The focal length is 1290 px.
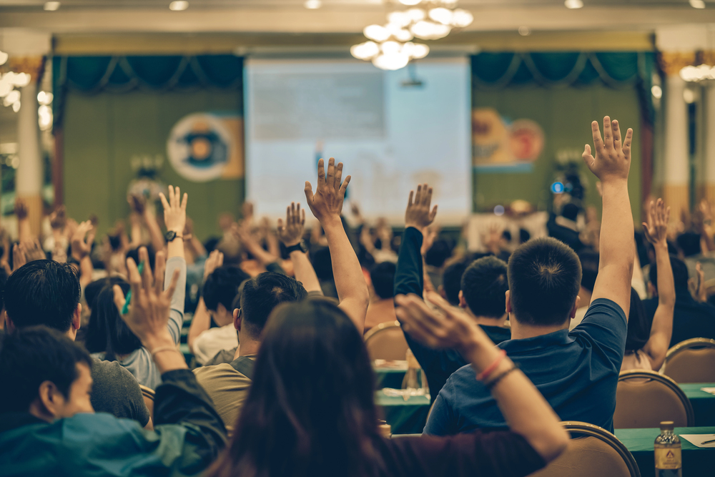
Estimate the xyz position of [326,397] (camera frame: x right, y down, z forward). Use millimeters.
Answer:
(-50, 254, 2059)

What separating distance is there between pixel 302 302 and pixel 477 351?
0.31 metres

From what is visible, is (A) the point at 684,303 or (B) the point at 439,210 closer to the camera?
(A) the point at 684,303

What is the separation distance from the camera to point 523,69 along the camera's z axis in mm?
23547

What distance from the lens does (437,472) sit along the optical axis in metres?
2.22

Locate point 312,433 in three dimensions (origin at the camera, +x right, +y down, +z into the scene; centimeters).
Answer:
(-7, 31, 204)

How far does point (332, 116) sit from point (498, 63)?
327cm

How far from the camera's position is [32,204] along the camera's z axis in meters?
21.7

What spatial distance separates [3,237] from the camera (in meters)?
10.9

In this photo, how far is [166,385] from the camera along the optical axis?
248 centimetres

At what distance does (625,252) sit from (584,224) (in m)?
15.6

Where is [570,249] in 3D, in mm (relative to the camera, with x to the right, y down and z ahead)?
(575, 31, 3479)

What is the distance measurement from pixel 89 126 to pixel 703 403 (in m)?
18.7

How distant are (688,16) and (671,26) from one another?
2.40 ft

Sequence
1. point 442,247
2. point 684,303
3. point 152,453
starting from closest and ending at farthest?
1. point 152,453
2. point 684,303
3. point 442,247

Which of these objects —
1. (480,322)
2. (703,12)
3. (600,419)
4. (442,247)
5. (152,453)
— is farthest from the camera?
(703,12)

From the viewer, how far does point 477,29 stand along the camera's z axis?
2203 centimetres

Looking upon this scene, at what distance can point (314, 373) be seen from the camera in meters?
2.05

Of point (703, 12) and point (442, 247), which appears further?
point (703, 12)

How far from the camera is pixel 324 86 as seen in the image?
874 inches

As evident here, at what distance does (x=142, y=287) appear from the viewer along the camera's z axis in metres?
2.44

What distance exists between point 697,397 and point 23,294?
283 centimetres

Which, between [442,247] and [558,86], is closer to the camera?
[442,247]
